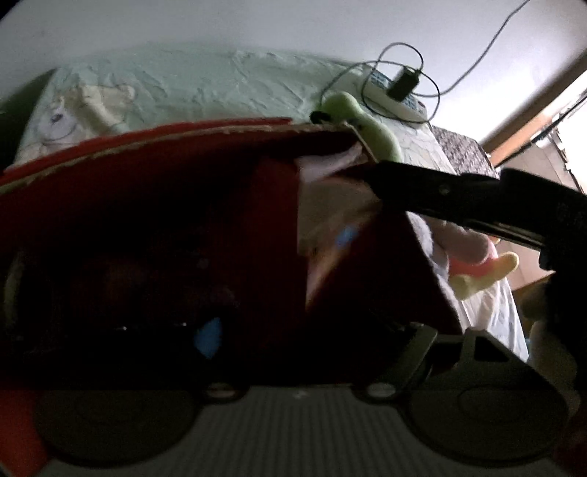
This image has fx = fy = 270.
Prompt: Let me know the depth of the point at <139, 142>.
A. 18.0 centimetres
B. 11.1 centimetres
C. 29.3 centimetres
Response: B.

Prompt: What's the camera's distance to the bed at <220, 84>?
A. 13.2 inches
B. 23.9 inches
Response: A.

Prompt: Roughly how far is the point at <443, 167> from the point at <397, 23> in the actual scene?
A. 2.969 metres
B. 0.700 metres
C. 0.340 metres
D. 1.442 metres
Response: C.

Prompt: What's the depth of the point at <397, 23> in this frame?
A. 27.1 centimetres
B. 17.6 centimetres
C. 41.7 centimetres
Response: C.

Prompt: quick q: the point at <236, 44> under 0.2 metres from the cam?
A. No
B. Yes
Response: A.

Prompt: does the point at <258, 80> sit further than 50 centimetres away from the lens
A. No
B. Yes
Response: A.

